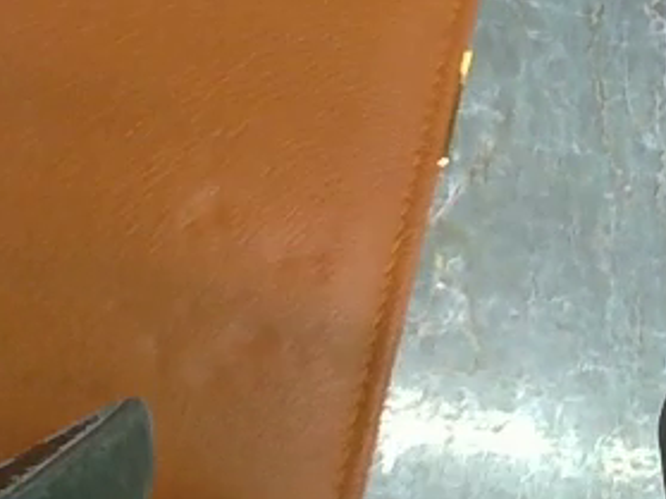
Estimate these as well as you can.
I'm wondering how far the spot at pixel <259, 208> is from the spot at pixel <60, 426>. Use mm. 55
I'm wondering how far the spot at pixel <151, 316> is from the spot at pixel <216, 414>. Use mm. 22
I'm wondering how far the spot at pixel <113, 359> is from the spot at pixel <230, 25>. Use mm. 73
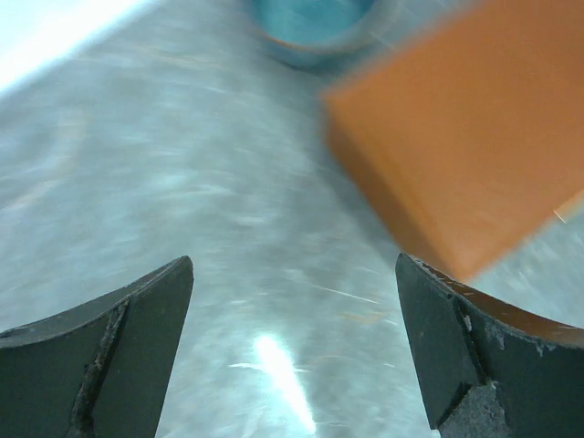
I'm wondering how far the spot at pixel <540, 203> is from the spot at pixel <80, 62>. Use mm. 450
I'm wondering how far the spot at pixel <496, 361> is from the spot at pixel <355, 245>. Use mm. 263
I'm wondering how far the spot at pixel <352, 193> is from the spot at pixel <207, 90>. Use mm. 182
